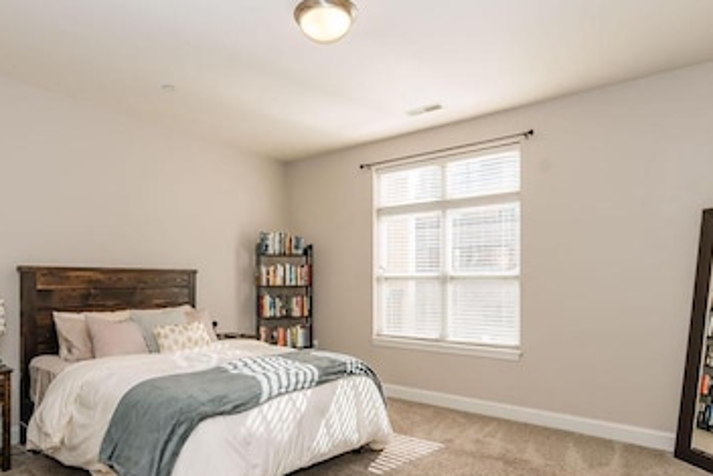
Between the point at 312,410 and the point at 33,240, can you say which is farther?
the point at 33,240

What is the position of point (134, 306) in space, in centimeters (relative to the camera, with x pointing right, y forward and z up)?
(-184, 411, -58)

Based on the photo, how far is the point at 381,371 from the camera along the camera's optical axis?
512 centimetres

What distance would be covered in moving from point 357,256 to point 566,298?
203cm

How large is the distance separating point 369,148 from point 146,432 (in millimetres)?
3699

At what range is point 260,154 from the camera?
18.3 ft

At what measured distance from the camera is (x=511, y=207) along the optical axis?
14.7ft

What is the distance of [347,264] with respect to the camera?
17.6ft

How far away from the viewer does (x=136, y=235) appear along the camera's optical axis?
14.1 ft

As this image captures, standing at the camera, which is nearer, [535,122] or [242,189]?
[535,122]

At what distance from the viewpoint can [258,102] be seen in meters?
4.07

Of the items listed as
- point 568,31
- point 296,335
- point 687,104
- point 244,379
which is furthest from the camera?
point 296,335

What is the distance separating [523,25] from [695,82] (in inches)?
57.0

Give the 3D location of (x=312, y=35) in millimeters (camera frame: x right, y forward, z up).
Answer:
(-239, 2752, 1016)

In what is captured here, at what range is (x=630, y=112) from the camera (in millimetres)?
3916

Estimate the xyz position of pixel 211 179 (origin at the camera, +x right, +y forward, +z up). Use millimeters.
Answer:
(-1429, 5017, 544)

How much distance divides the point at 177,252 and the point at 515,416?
3.26m

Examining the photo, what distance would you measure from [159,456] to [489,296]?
3.18 meters

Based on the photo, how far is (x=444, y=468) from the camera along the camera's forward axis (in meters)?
3.14

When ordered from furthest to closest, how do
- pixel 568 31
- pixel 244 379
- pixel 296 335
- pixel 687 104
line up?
pixel 296 335
pixel 687 104
pixel 568 31
pixel 244 379

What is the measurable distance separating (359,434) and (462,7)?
2493 mm

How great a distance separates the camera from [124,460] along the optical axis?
7.40 feet

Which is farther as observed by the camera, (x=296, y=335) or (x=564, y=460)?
(x=296, y=335)
